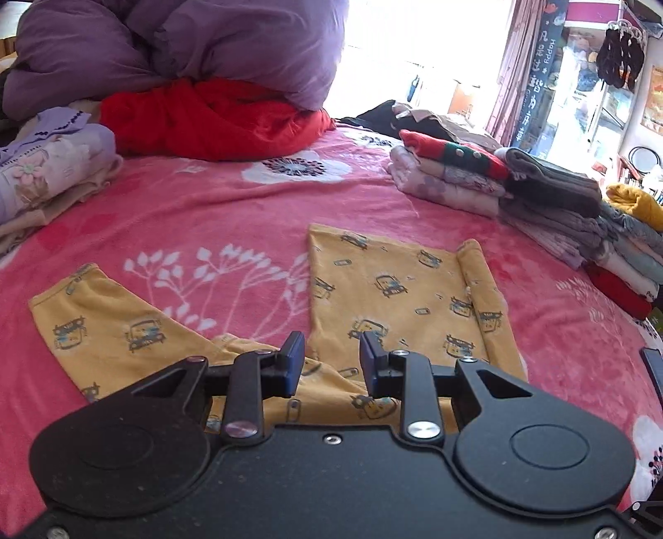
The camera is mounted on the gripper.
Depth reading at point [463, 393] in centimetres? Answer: Approximately 7.9 cm.
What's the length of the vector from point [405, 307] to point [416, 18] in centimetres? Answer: Approximately 349.7 cm.
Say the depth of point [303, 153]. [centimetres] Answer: Approximately 63.0 cm.
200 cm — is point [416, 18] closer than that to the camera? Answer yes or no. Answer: No.
